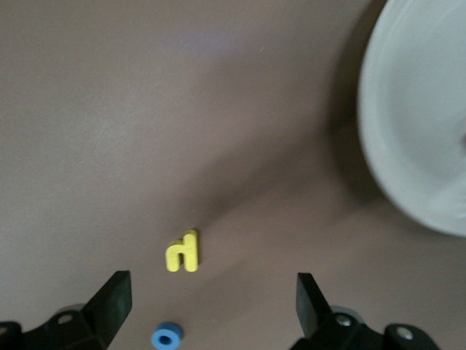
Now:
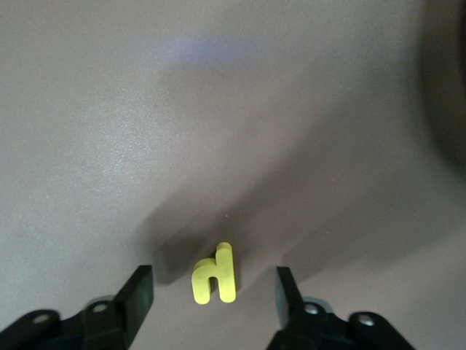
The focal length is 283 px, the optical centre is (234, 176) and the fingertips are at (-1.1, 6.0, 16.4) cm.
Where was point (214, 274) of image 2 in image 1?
[182, 251]
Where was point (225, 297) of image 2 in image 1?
[189, 268]
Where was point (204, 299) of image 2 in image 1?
[174, 268]
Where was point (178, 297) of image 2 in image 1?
[155, 265]
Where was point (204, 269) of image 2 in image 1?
[175, 247]
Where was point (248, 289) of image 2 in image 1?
[207, 263]
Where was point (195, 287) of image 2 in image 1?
[168, 259]
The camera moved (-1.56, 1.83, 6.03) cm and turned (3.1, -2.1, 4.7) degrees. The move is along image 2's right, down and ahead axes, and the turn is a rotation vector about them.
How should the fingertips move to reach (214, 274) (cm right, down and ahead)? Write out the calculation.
Match in image 1: (182, 251)
Lens distortion: small
Corrected for the turn = (182, 251) rotated by (-3.1, 2.1, -4.7) degrees = (199, 271)
Shift in x = 199 - 214 = -15 px
Pixels from centre = 199 - 234 = -35 px
Depth = (focal length * move right - pixels from centre * move ahead) / shift = (283 * (-1.56) - (-35) * 6.03) / (-15) = (-441.48 - (-211.05)) / (-15) = -230.43 / (-15) = 15.4 cm
Right of the camera = (x - centre x) * depth / focal length = (214 - 234) * 15.4 / 283 = -1.1 cm
Down from the camera = (y - centre y) * depth / focal length = (274 - 176) * 15.4 / 283 = 5.3 cm
From the fingertips = (right, down, depth) - fingertips = (-1.1, 5.3, 15.4) - (-1.1, 6.0, 16.4) = (0.0, -0.7, -1.0) cm
If I closed now, would that point be between the fingertips? yes
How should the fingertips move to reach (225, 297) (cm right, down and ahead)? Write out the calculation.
Match in image 1: (189, 268)
Lens distortion: small
Corrected for the turn = (189, 268) rotated by (-3.1, 2.1, -4.7) degrees = (207, 288)
Shift in x = 207 - 225 = -18 px
Pixels from centre = 207 - 234 = -27 px
Depth = (focal length * move right - pixels from centre * move ahead) / shift = (283 * (-1.56) - (-27) * 6.03) / (-18) = (-441.48 - (-162.81)) / (-18) = -278.67 / (-18) = 15.5 cm
Right of the camera = (x - centre x) * depth / focal length = (225 - 234) * 15.5 / 283 = -0.5 cm
Down from the camera = (y - centre y) * depth / focal length = (297 - 176) * 15.5 / 283 = 6.6 cm
From the fingertips = (right, down, depth) - fingertips = (-0.5, 6.6, 15.5) - (-1.1, 6.0, 16.4) = (0.6, 0.6, -0.9) cm
If I closed now, would that point be between the fingertips? yes
